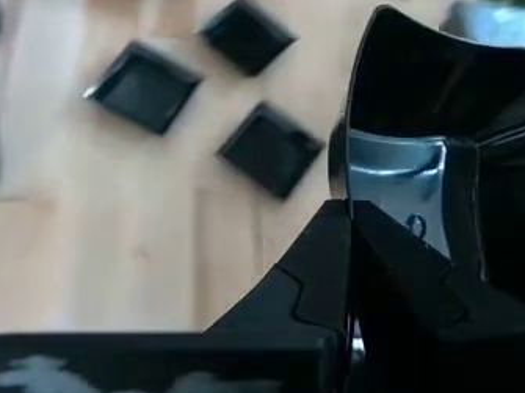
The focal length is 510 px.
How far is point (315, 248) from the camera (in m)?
0.081
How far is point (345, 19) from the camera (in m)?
0.483
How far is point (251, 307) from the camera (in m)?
0.063
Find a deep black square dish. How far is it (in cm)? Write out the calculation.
Position in the image: (144, 90)
Edge pixels: (109, 66), (180, 109)
Span in pixels = √((180 - 109)² + (109 - 66)²) = 83 px
Real span ≈ 6.1 cm
Depth = focal length × real span / span in pixels = 510 × 6.1 / 83 = 37.5 cm
